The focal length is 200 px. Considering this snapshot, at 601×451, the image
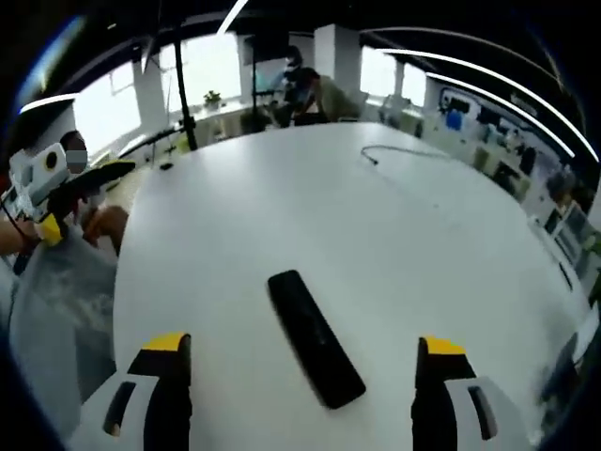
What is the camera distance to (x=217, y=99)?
6.634 feet

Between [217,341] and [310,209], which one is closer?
[217,341]

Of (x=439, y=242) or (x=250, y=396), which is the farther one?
(x=439, y=242)

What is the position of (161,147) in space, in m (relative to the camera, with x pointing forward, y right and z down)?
(2.925, -2.798, -1.887)

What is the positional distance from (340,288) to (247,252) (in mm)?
127

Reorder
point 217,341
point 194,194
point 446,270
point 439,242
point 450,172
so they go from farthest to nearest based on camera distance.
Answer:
1. point 450,172
2. point 194,194
3. point 439,242
4. point 446,270
5. point 217,341

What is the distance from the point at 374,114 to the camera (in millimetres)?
2237

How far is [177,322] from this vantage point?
179mm

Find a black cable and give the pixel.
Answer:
(392,147)

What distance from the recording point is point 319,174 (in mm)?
412

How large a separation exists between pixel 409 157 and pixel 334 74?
3.415 metres

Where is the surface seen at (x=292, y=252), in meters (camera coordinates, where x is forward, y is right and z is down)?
(0.254, -0.012, 0.014)

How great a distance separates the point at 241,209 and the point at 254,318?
0.642 ft

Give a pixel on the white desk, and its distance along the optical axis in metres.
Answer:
[376,235], 0.276 metres

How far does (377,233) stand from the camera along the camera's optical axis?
10.94 inches

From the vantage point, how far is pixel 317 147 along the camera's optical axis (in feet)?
1.781

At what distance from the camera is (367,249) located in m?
0.256

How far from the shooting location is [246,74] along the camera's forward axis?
2.671 metres

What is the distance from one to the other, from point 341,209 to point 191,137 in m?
0.824
